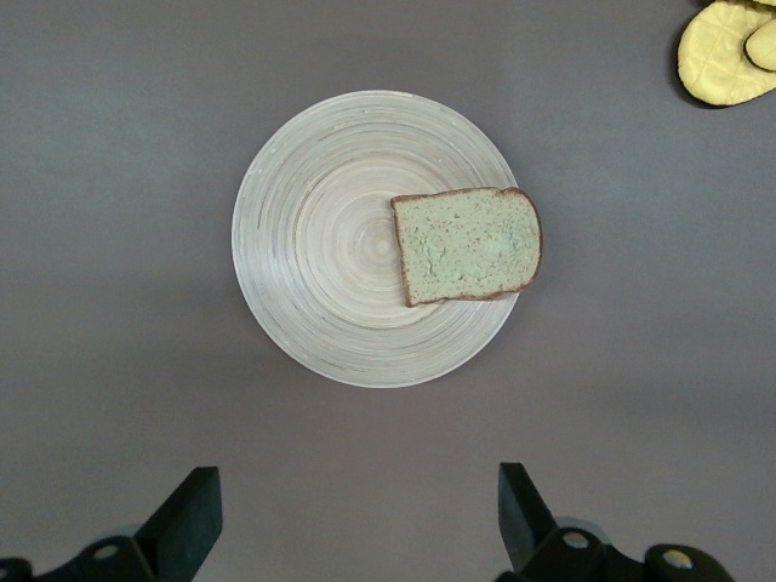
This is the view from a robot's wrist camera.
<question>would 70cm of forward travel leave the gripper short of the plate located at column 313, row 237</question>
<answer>nope</answer>
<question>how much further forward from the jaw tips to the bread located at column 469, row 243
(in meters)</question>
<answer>approx. 0.317m</answer>
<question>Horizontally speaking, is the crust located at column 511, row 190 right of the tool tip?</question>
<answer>yep</answer>
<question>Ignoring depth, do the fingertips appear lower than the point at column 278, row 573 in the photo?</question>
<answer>nope</answer>
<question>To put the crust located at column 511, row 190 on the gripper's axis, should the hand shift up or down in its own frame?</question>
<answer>up</answer>
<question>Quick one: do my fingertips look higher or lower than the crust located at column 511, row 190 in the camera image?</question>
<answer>lower</answer>
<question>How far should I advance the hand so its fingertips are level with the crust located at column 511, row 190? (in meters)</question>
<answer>approx. 0.302m</answer>
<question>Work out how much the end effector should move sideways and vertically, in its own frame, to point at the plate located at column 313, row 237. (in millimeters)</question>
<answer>75mm to the left, 96mm up</answer>
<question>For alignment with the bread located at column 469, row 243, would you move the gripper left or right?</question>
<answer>right</answer>
